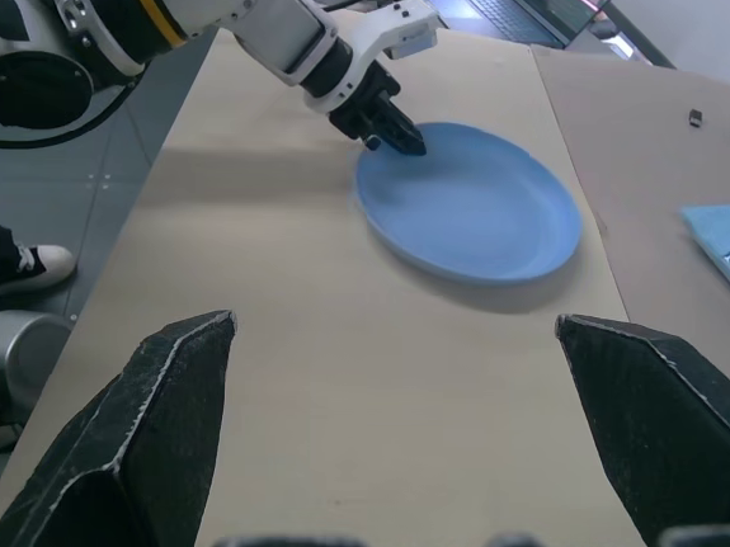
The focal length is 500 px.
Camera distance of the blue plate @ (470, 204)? Maybe 43.9 cm.
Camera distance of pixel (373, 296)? Maybe 36.3 cm.
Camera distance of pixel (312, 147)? Maybe 45.1 cm.
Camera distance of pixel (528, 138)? Maybe 52.9 cm.
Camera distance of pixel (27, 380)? Maybe 40.9 cm.
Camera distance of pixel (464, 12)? Maybe 104.8 cm.
